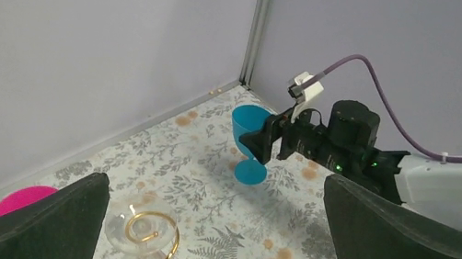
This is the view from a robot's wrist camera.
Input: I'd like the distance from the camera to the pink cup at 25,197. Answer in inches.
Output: approximately 13.9 inches
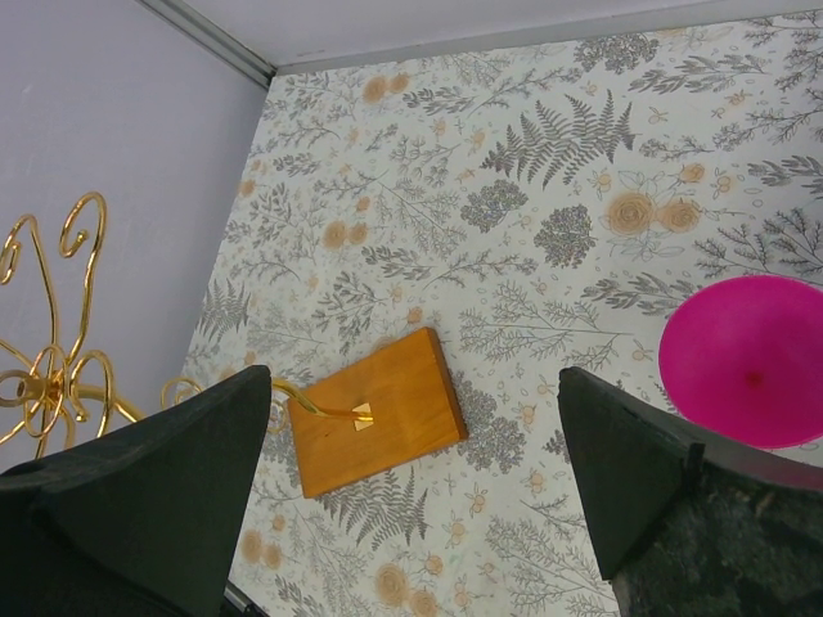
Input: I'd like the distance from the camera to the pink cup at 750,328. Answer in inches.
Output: approximately 10.6 inches
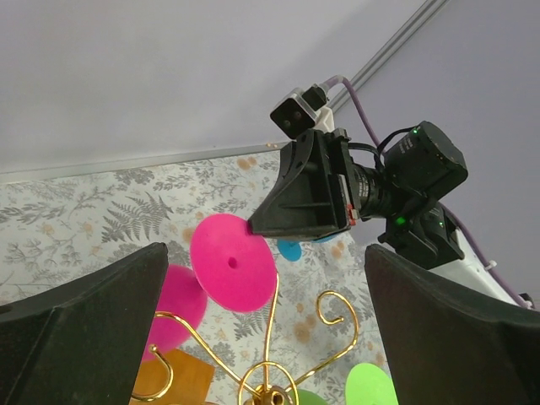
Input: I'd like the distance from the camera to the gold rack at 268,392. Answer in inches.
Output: approximately 9.9 inches
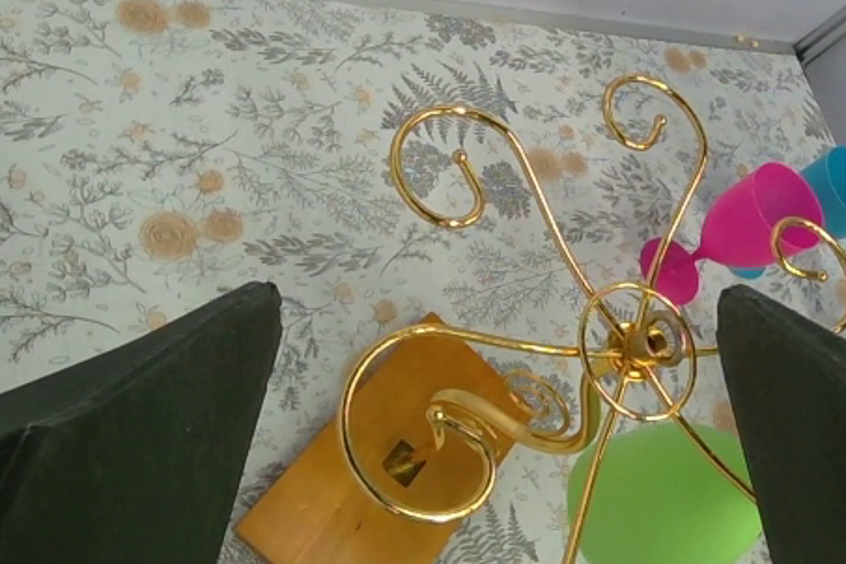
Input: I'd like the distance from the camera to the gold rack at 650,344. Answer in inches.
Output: approximately 11.4 inches
